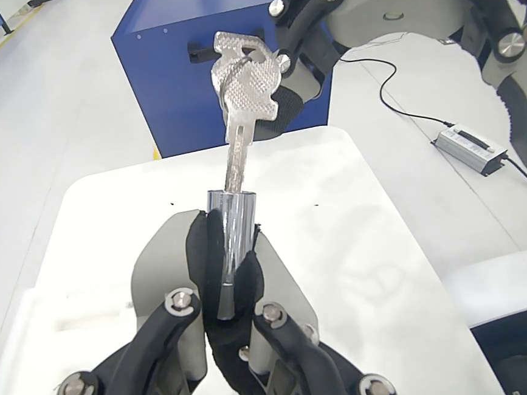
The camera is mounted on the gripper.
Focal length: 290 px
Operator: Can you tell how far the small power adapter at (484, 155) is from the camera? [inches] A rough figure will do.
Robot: The small power adapter at (484, 155) sits about 46in away.
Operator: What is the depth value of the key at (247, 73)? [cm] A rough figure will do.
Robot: 11cm or so.
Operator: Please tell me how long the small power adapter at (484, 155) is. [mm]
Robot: It's 286mm long.
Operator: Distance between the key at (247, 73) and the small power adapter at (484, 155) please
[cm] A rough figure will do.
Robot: roughly 152cm
